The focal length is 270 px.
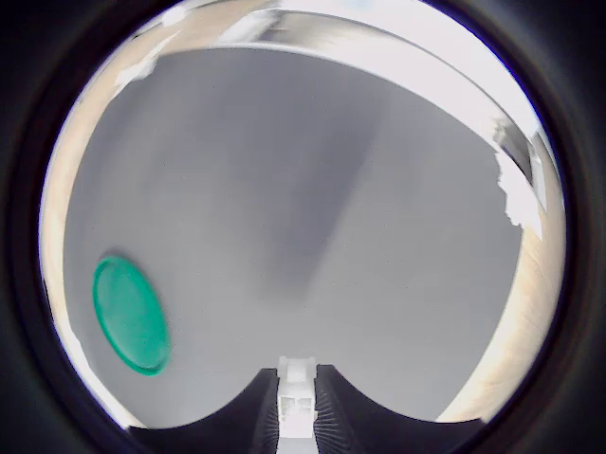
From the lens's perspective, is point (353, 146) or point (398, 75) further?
point (398, 75)

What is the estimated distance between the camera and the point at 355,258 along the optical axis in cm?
12.1

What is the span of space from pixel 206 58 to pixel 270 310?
0.173 metres

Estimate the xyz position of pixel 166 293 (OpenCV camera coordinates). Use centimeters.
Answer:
(-7.5, 3.6, 12.4)

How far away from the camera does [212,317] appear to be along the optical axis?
0.400ft

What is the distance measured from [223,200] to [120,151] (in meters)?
0.104

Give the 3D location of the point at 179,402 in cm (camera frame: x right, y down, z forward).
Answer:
(-8.7, 12.2, 11.7)

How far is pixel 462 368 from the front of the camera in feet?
0.365

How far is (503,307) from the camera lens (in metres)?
0.112

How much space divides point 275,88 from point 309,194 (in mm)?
66

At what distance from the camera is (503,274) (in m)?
0.115

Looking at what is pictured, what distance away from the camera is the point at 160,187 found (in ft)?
0.420

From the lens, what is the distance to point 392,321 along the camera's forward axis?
0.118 meters

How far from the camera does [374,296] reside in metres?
0.119

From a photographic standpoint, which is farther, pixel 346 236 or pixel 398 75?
pixel 398 75

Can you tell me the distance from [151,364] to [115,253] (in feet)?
0.256
